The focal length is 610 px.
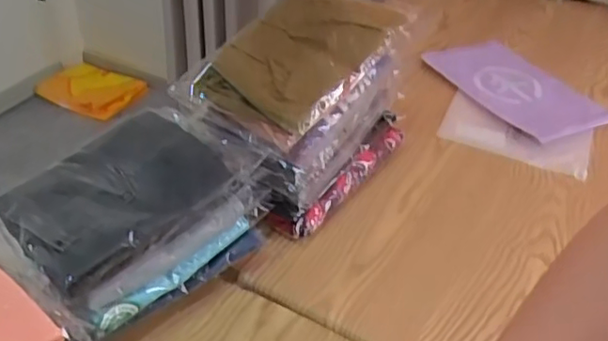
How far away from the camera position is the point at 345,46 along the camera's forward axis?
2.496 ft

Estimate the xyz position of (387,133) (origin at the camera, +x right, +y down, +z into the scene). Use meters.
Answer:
(0.124, -0.054, 0.912)

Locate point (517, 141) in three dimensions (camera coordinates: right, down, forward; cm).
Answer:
(35.4, -4.8, 102.1)

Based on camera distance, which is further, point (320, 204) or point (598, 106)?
point (598, 106)

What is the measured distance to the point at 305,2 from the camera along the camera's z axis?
2.688ft

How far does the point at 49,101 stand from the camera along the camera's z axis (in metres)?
2.389

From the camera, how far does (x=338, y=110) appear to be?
79.4 cm

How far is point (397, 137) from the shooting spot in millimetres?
929

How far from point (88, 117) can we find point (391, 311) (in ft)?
5.862

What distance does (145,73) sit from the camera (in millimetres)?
2507

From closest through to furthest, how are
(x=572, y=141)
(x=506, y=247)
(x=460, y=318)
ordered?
(x=460, y=318), (x=506, y=247), (x=572, y=141)

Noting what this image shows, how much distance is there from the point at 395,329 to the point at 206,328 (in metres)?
0.216

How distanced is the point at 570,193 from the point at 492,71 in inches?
14.01

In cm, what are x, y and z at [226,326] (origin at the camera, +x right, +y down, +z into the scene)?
(-8.9, 17.7, 69.2)

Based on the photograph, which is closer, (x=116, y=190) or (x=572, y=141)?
(x=116, y=190)

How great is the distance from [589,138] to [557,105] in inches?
3.67

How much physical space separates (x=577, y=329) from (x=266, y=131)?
0.431m

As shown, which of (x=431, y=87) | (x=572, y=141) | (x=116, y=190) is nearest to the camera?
(x=116, y=190)

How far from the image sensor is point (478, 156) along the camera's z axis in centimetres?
97.7

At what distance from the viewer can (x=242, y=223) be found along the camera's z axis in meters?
0.704

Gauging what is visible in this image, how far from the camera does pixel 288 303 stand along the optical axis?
28.64 inches

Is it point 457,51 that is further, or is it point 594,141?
point 457,51

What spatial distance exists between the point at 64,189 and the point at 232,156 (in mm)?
196
